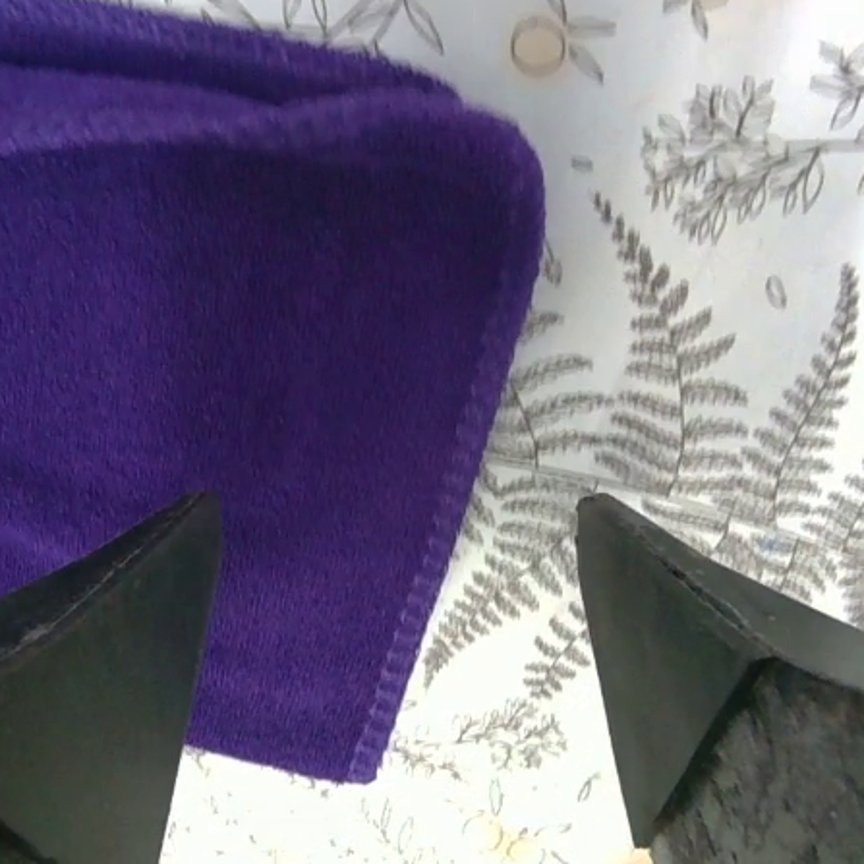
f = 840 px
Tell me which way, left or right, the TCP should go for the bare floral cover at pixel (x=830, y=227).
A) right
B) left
A

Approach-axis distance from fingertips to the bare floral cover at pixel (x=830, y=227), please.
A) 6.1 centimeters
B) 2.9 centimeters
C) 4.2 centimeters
B

